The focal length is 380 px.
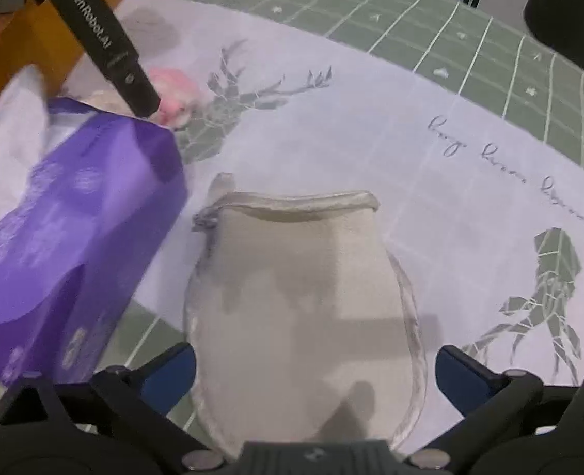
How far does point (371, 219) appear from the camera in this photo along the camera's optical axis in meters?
0.235

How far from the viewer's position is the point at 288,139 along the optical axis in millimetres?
275

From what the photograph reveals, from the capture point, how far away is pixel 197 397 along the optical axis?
0.610ft

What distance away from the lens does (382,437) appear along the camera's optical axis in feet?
0.586

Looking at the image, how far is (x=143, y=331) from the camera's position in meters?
0.203

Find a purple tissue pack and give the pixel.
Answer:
(50, 249)

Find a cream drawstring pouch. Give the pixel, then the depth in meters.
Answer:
[303, 301], 0.207 meters

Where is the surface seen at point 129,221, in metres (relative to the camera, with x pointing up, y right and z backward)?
(0.008, -0.080, -0.179)

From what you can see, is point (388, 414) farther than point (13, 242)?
Yes

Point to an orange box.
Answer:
(14,48)

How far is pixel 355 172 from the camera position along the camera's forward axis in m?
0.262

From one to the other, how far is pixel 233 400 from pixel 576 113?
0.427 metres

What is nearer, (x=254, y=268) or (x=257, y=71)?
(x=254, y=268)

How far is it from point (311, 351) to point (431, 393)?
0.071 meters

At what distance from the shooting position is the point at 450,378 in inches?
4.37

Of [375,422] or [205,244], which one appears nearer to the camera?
[375,422]

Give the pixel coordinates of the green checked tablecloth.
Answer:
(478, 37)

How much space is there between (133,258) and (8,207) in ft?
0.252

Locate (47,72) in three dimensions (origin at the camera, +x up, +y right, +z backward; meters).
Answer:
(0.153, -0.228, -0.281)

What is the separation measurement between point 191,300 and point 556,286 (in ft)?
0.790

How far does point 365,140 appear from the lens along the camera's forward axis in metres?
0.278
